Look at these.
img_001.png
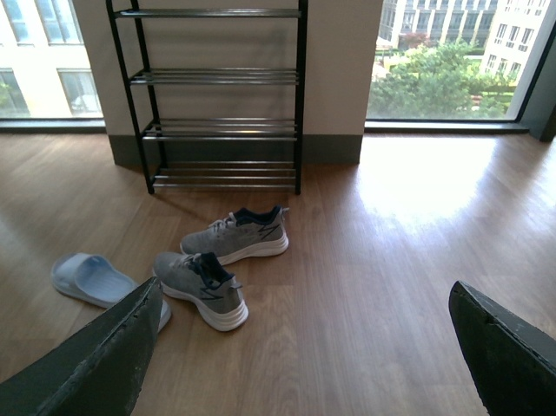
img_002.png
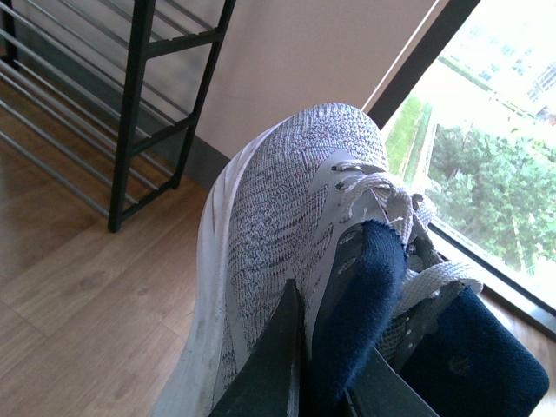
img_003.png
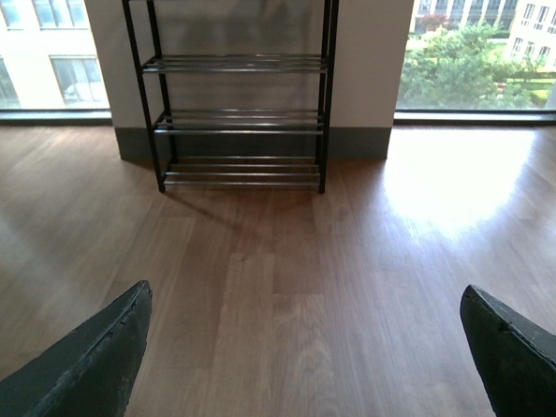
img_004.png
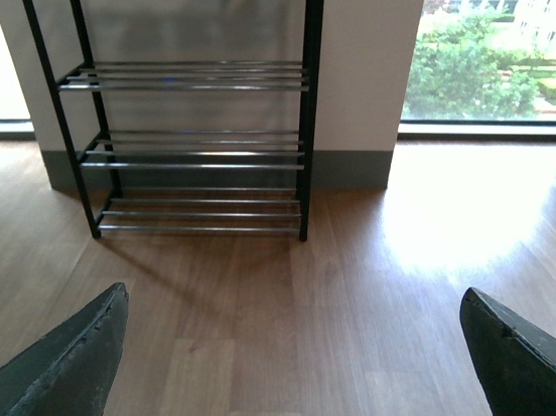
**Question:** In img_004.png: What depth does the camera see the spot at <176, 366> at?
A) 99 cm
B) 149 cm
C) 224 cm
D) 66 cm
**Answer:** D) 66 cm

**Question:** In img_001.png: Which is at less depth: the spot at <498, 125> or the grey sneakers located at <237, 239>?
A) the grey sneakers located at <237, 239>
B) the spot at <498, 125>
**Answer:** A) the grey sneakers located at <237, 239>

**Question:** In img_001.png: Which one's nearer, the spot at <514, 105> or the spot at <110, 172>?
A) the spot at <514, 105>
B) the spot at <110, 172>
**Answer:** B) the spot at <110, 172>

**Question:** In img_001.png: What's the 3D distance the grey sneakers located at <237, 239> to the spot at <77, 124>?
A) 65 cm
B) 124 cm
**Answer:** B) 124 cm

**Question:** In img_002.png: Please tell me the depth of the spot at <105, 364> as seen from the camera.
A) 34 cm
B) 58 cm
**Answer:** B) 58 cm

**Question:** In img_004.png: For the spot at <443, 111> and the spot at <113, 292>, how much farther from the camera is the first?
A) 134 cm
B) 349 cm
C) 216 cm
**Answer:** A) 134 cm

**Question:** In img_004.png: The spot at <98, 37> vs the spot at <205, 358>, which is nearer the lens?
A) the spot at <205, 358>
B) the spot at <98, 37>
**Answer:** A) the spot at <205, 358>

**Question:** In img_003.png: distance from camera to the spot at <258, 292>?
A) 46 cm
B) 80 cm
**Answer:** B) 80 cm

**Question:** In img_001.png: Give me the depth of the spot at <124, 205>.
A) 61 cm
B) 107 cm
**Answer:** B) 107 cm

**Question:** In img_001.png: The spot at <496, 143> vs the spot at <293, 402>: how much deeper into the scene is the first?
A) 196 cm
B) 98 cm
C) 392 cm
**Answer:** B) 98 cm

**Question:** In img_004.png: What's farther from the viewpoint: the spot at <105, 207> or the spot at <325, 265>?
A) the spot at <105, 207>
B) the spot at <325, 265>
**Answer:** A) the spot at <105, 207>

